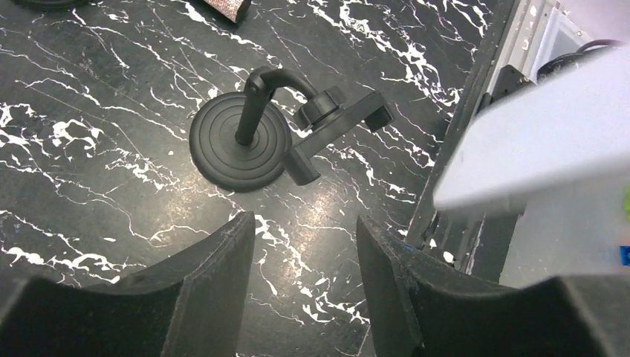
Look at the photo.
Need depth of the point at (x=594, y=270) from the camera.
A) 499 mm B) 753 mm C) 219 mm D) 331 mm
A
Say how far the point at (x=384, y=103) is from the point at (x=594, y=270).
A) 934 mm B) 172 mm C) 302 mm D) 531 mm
D
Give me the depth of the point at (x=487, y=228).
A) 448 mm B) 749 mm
A
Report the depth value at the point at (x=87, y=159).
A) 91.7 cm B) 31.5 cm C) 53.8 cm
B
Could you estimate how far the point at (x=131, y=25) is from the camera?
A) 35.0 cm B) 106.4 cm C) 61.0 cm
A
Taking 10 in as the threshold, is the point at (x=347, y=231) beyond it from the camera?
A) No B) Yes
B
